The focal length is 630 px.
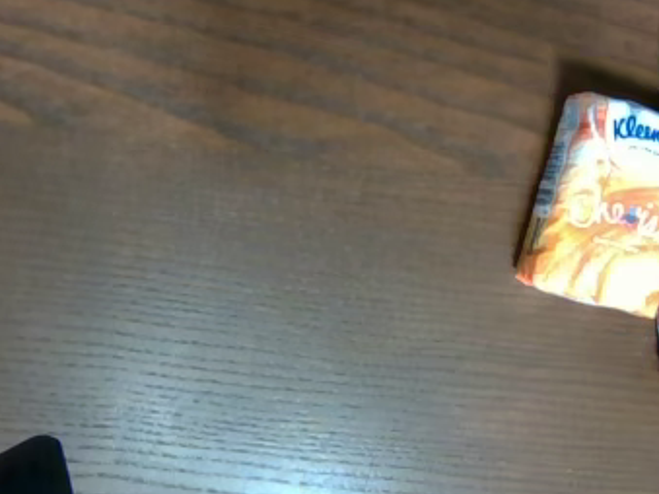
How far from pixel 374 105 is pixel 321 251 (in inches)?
2.33

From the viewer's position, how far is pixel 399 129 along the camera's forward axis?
9.54 inches

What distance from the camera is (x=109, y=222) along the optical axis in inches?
9.39

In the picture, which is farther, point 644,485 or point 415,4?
point 644,485

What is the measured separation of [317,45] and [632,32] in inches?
4.95

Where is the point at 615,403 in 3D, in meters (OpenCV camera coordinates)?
(0.123, 0.067, 0.264)

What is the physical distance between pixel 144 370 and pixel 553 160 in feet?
0.576

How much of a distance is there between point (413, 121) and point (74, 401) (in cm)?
16.8

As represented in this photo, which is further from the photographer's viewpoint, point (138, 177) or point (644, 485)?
point (644, 485)

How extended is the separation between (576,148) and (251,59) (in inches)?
4.88

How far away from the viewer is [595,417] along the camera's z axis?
26.4 centimetres

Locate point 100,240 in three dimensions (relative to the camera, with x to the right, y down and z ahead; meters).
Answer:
(-0.084, -0.003, 0.239)

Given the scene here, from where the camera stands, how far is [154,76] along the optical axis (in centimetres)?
23.3

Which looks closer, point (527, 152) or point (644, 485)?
point (527, 152)

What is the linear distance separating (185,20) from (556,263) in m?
0.161

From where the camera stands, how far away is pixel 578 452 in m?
0.265

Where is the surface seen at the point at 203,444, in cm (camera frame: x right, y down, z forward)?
(-4.9, 7.8, 25.2)

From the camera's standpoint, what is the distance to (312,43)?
236 millimetres

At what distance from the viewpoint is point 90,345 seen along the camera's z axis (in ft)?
0.799

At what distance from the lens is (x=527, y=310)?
0.838ft

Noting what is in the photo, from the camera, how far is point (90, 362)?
0.244 m
